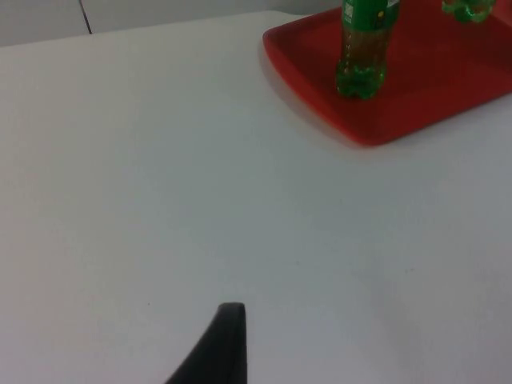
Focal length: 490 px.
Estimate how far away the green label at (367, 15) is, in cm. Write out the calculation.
Actual span ≈ 5.8 cm
Endpoints: (342, 15), (397, 15)
Span in the image = 397 - 342 = 55 px
Depth = focal length × actual span / span in the image = 490 × 5.8 / 55 = 51.7 cm
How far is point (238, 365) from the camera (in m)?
0.089
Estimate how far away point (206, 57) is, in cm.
68.3
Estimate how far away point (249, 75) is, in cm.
65.3
